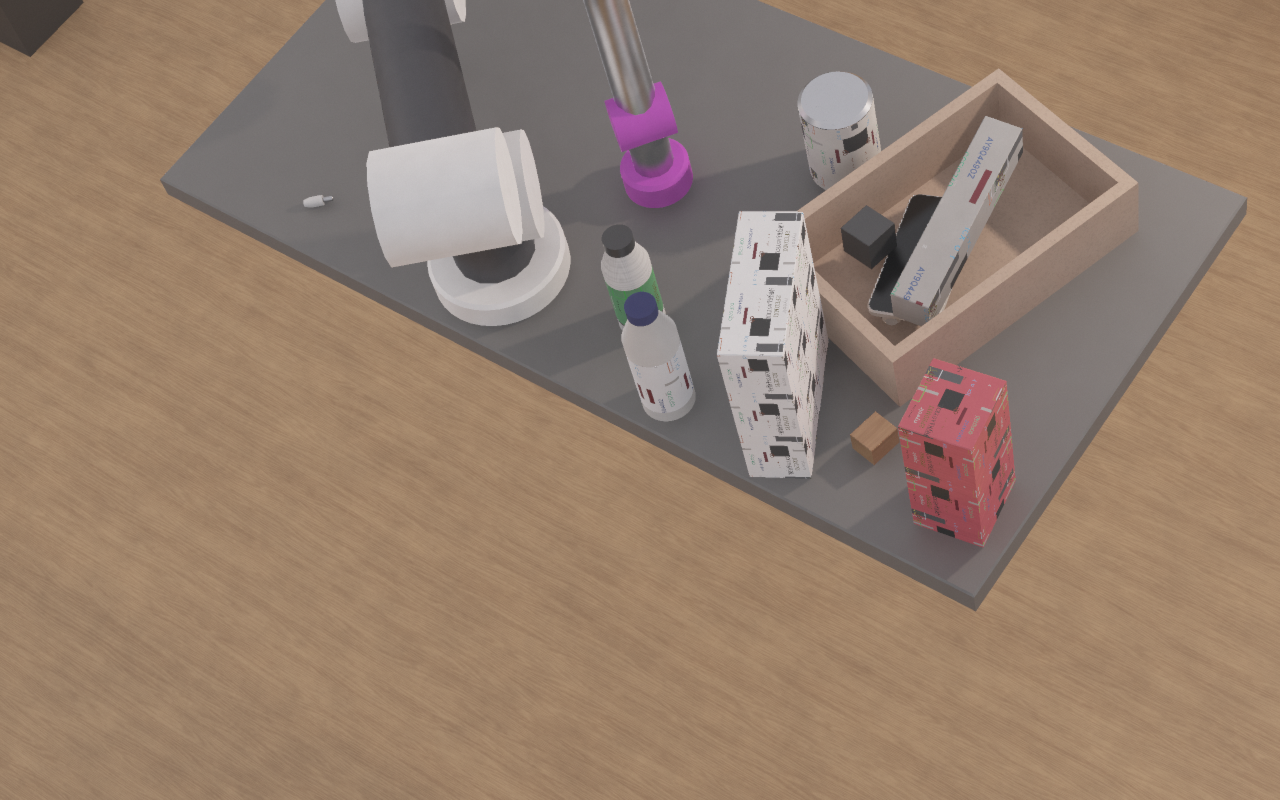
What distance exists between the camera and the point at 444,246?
2113mm

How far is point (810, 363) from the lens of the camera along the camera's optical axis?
7.181ft

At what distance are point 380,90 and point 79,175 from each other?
1724 millimetres

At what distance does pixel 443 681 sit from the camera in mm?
3220

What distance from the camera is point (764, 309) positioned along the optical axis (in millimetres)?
2073

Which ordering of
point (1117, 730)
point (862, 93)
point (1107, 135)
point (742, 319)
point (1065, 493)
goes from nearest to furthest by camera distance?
point (742, 319) < point (862, 93) < point (1117, 730) < point (1065, 493) < point (1107, 135)

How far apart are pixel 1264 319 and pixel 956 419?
142.0 centimetres

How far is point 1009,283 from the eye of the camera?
221.2 centimetres

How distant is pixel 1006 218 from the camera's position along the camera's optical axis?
233.2cm

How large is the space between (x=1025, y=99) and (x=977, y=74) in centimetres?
134.1

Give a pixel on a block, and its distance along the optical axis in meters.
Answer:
[874,438], 2.194 meters

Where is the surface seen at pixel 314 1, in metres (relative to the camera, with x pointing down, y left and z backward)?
(-0.670, 0.547, -3.978)

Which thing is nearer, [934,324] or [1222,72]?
[934,324]

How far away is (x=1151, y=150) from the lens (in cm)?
349.6

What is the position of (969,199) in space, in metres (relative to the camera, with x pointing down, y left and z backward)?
(-0.190, -0.312, -2.239)

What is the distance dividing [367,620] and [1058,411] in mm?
1367

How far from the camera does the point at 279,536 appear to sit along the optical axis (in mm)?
3398

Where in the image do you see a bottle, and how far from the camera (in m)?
(656, 359), 2.190 m
